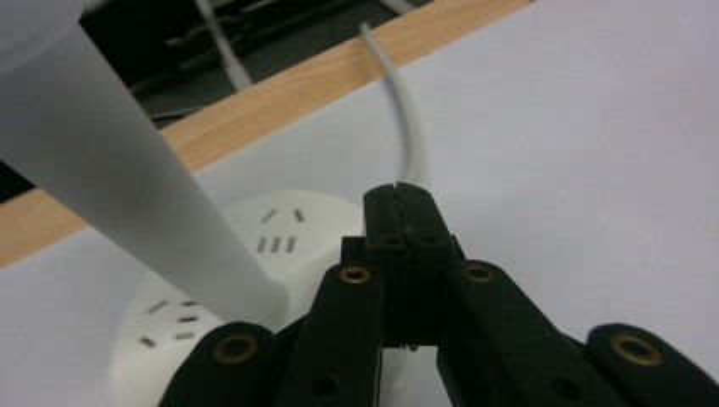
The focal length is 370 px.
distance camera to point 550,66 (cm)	22.8
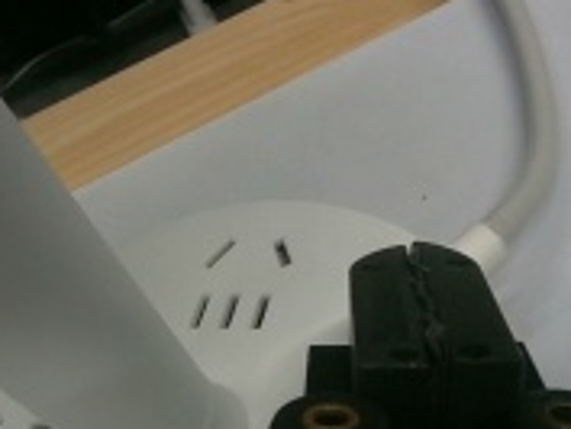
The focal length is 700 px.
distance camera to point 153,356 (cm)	9.3
